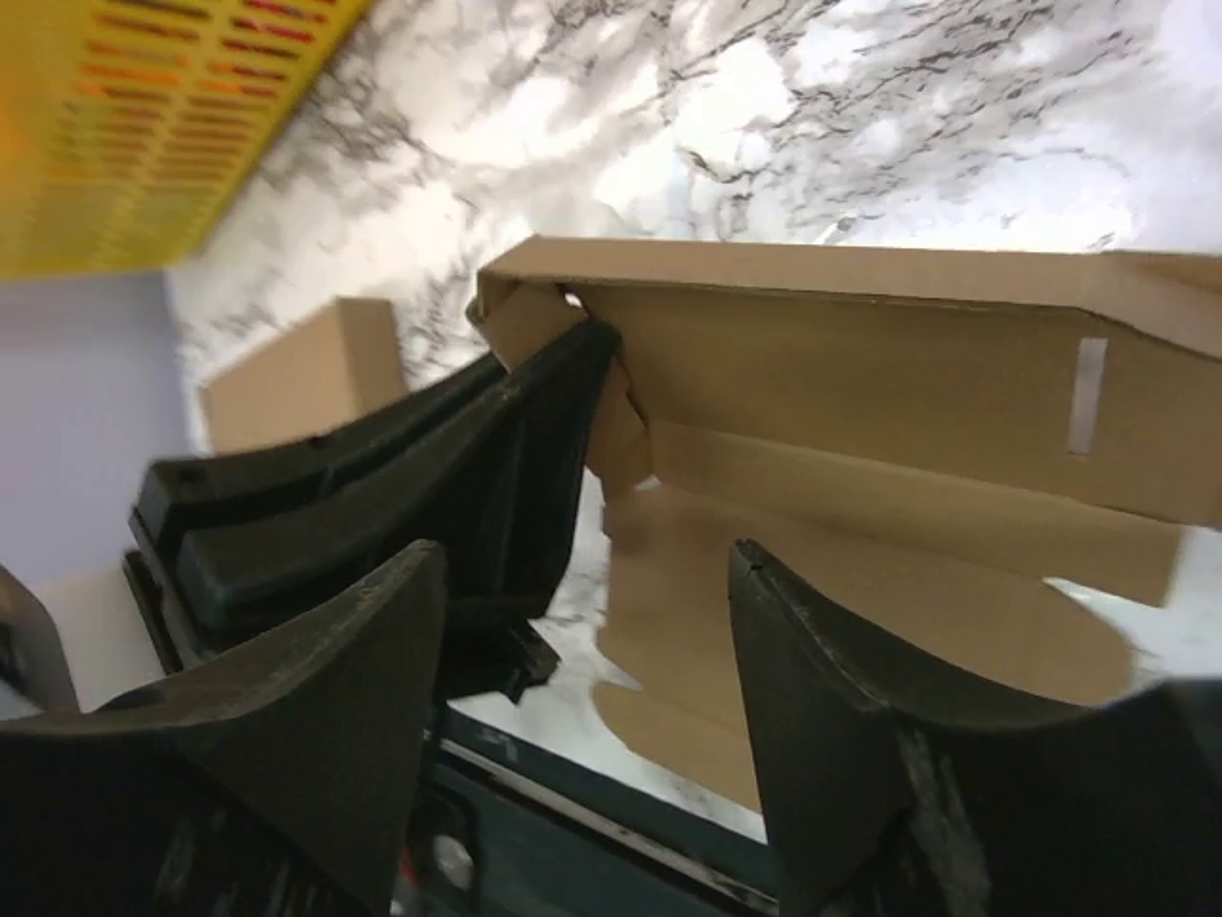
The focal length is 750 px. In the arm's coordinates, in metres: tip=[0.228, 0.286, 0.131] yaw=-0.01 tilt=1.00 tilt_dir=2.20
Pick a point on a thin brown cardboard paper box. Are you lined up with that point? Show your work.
Thin brown cardboard paper box: pixel (944, 430)
Going straight down, the gripper lands at: (826, 494)
Gap right in the image ≈ 0.037 m
Gap up in the image ≈ 0.022 m
Image right, in the arm's axes = (cos(yaw), sin(yaw)) = (cos(-0.01), sin(-0.01)) = (1.000, -0.010)
Image up, in the arm's axes = (-sin(yaw), cos(yaw)) = (0.010, 1.000)
Move = gap right · image right + gap up · image up = 0.037 · (1.000, -0.010) + 0.022 · (0.010, 1.000) = (0.037, 0.022) m
Target = tip + move = (0.228, 0.286) + (0.037, 0.022) = (0.265, 0.308) m
Distance to move = √(0.037² + 0.022²) = 0.043 m
Lined up (within 0.02 m)? 0.043 ≥ 0.02, so no
